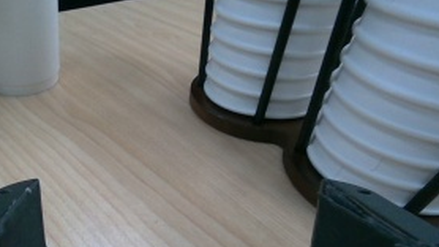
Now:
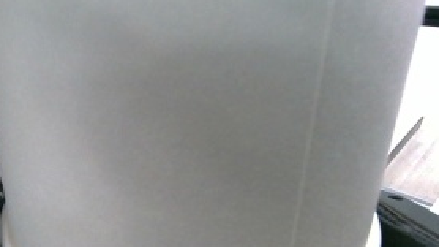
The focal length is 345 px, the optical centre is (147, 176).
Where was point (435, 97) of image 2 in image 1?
out of view
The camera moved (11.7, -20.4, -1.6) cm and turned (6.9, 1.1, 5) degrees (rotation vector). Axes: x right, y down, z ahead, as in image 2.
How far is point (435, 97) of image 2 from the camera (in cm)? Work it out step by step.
Same point in image 1: out of view, so can't triangulate
Depth by eye ≈ 225.7 cm
